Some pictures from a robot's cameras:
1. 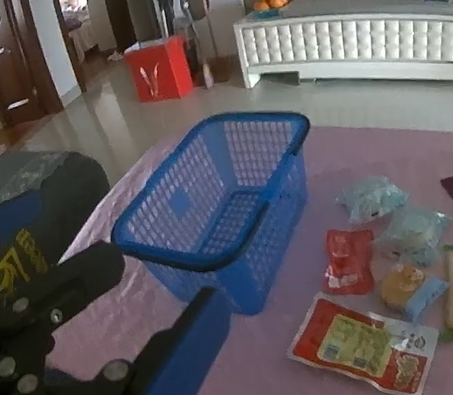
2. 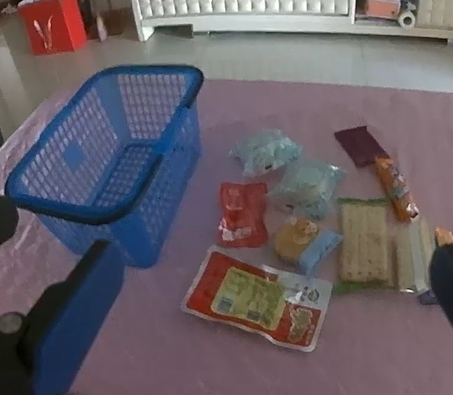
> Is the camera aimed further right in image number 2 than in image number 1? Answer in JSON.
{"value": "yes"}
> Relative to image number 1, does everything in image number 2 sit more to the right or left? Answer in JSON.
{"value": "left"}
